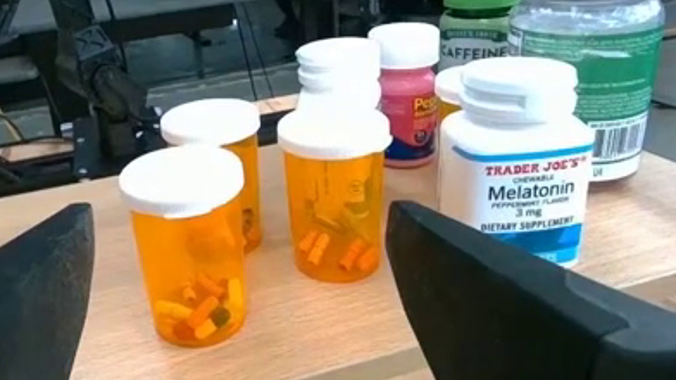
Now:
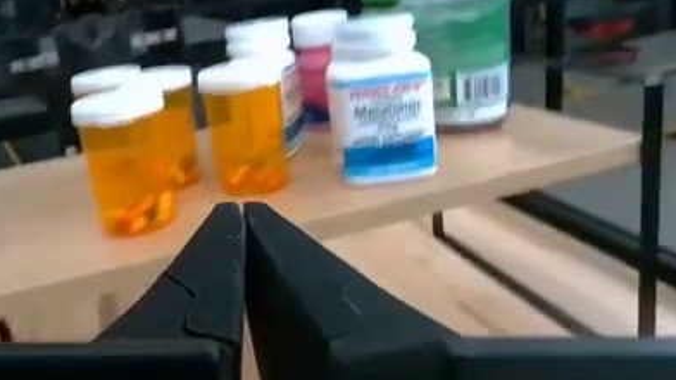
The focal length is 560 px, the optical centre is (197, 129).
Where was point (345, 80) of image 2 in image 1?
[482, 151]
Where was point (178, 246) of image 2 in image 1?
[262, 371]
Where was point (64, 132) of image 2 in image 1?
[56, 99]
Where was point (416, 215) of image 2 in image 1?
hidden
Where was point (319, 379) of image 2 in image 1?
on the gripper
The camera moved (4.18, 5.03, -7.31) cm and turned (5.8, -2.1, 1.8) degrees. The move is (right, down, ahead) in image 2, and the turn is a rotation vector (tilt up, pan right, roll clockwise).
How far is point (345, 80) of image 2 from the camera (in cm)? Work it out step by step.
In image 1: (482, 151)
Lens distortion: small
Corrected for the turn = (482, 151) rotated by (-5.8, 2.1, -1.8) degrees = (512, 200)
Parallax in x = 512 − 345 = 167 px
Pixels from centre = 512 − 197 = 315 px
Depth = (focal length × move right − pixels from centre × move ahead) / parallax = (560 × 4.18 − 315 × (-7.31)) / 167 = (2340.8 − (-2302.65)) / 167 = 4643.45 / 167 = 27.8 cm
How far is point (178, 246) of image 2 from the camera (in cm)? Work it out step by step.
In image 1: (262, 371)
Lens distortion: small
Corrected for the turn = (262, 371) rotated by (-5.8, 2.1, -1.8) degrees = (296, 440)
Parallax in y = 440 − 246 = 194 px
Pixels from centre = 440 − 129 = 311 px
Depth = (focal length × move down − pixels from centre × move ahead) / parallax = (560 × 5.03 − 311 × (-7.31)) / 194 = (2816.8 − (-2273.41)) / 194 = 5090.21 / 194 = 26.2 cm
